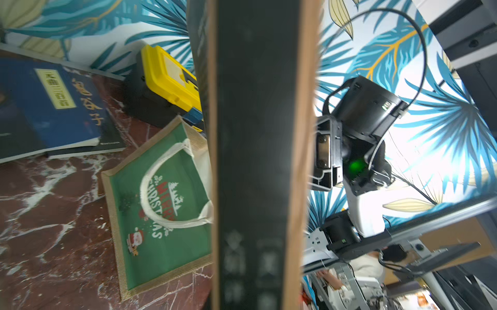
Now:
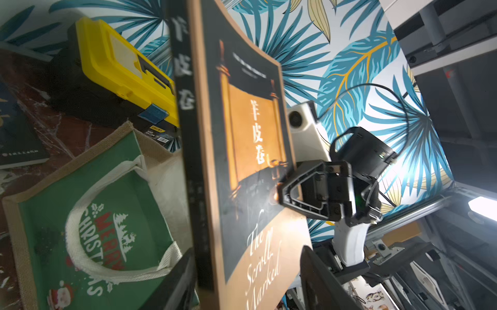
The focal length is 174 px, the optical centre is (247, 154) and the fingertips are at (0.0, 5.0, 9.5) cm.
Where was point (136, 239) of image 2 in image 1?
[183, 200]
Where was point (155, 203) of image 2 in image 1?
[197, 174]
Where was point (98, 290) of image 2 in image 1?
[159, 234]
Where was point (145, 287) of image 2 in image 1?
[189, 233]
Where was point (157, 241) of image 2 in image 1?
[198, 201]
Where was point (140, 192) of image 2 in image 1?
[186, 167]
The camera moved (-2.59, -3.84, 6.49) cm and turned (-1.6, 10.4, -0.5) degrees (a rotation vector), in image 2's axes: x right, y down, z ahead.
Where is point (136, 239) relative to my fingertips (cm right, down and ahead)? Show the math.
In image 1: (183, 200)
Lens distortion: small
Without the rotation = (183, 200) rotated by (1.6, -10.4, 0.5) degrees = (144, 198)
Shift in y = 198 − 239 = -41 px
Pixels from centre = 198 − 154 = 44 px
Depth = (focal length × move down − pixels from centre × move ahead) / shift = (174 × (-3.84) − 44 × 6.49) / (-41) = (-668.16 − 285.56) / (-41) = -953.72 / (-41) = 23.3 cm
Right of the camera ≈ -14.9 cm
Down from the camera ≈ 10.7 cm
Offset = (right, down, depth) − fingertips = (-14.9, 10.7, 23.3) − (0.0, 5.0, 9.5) = (-14.9, 5.7, 13.8) cm
Between the fingers? no
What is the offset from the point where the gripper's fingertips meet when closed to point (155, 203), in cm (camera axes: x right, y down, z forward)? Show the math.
In image 1: (197, 174)
Lens distortion: small
Without the rotation = (197, 174) rotated by (1.6, -10.4, 0.5) degrees = (161, 170)
Shift in y = 170 − 203 = -33 px
Pixels from centre = 170 − 154 = 16 px
Depth = (focal length × move down − pixels from centre × move ahead) / shift = (174 × (-3.84) − 16 × 6.49) / (-33) = (-668.16 − 103.84) / (-33) = -772 / (-33) = 23.4 cm
Right of the camera ≈ -12.4 cm
Down from the camera ≈ 6.3 cm
Offset = (right, down, depth) − fingertips = (-12.4, 6.3, 23.4) − (0.0, 5.0, 9.5) = (-12.4, 1.3, 13.9) cm
Between the fingers? no
